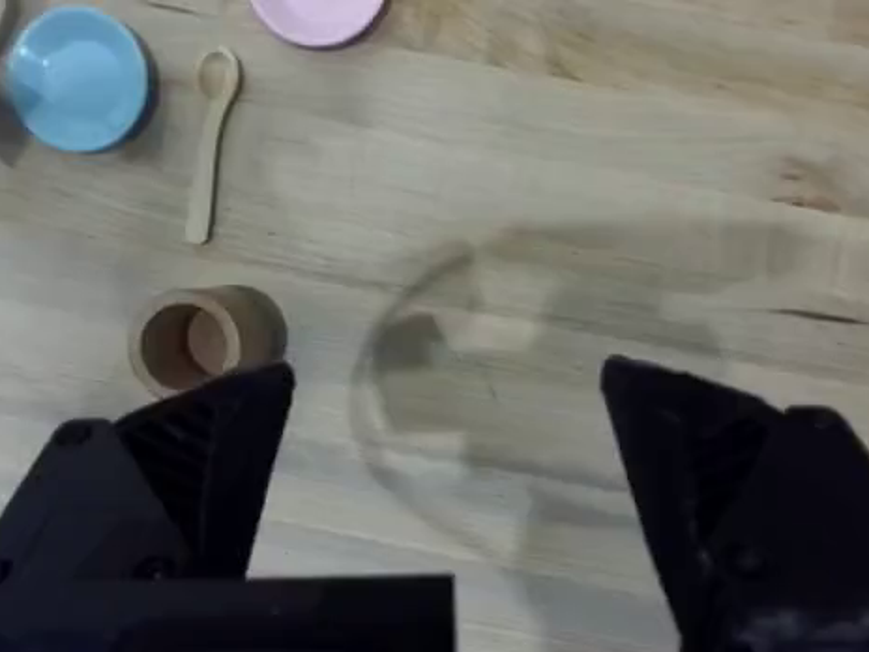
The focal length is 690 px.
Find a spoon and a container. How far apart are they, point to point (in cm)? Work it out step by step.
Spoon: at (208, 141), depth: about 38.8 cm
Container: at (205, 340), depth: about 37.9 cm
Gap in the image plane: about 11.2 cm
Depth gap = 38.8 - 37.9 = 0.9 cm
Straight-line distance = sqrt(gap in the image plane^2 + depth gap^2) = sqrt(11.2^2 + 0.9^2) = 11.2 cm
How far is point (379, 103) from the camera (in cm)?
38.5
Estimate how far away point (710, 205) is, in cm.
38.2
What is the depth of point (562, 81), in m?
0.380
